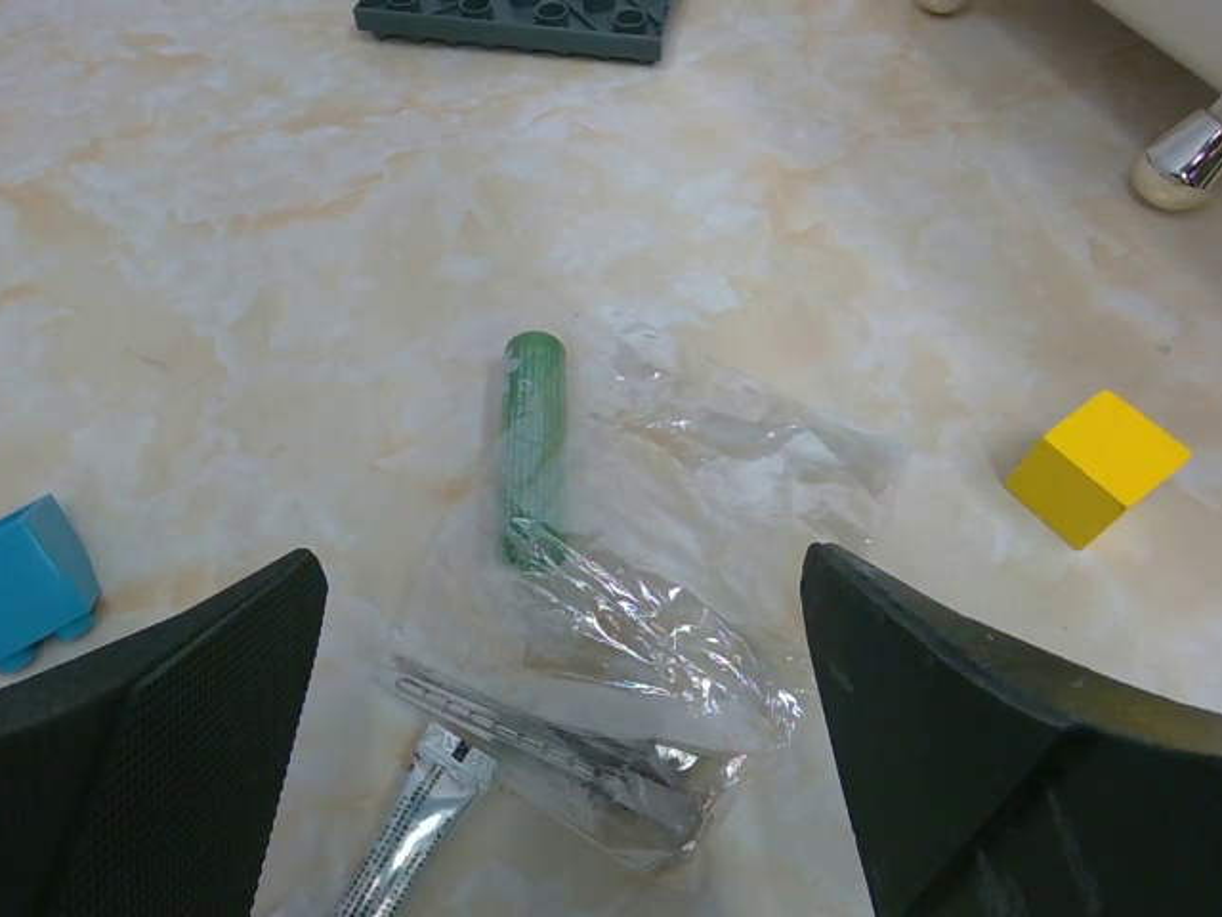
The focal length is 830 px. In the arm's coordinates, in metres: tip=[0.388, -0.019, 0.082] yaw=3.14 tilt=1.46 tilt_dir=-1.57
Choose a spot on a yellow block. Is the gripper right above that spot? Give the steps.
Yellow block: at (1106, 457)
Going straight down, the gripper lands at: (581, 681)
Gap right in the picture ~ 0.129 m
Gap up in the picture ~ 0.043 m
Picture right, in the arm's axes = (cos(yaw), sin(yaw)) = (cos(3.14), sin(3.14)) = (-1.000, 0.002)
Picture up, in the arm's axes = (-sin(yaw), cos(yaw)) = (-0.002, -1.000)
Move = gap right * picture right + gap up * picture up = 0.129 * (-1.000, 0.002) + 0.043 * (-0.002, -1.000) = (-0.129, -0.043) m
Goal = tip + move = (0.388, -0.019) + (-0.129, -0.043) = (0.259, -0.062) m
Length of the move = sqrt((-0.129)**2 + (-0.043)**2) = 0.136 m
Lined up (within 0.02 m)? 0.136 >= 0.02, so no
